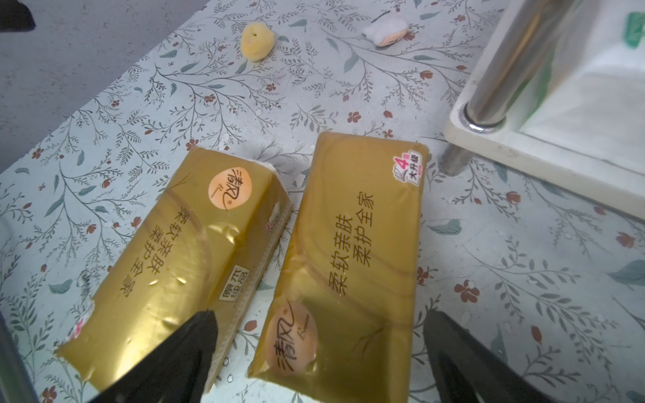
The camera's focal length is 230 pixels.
If you counted objects on each side of the photo's vertical midline, which side's count, left or right, would include the gold tissue box at 193,261? left
Say the gold tissue box at 193,261 is blown leftward. Does it drift toward the edge or the middle of the image? the edge
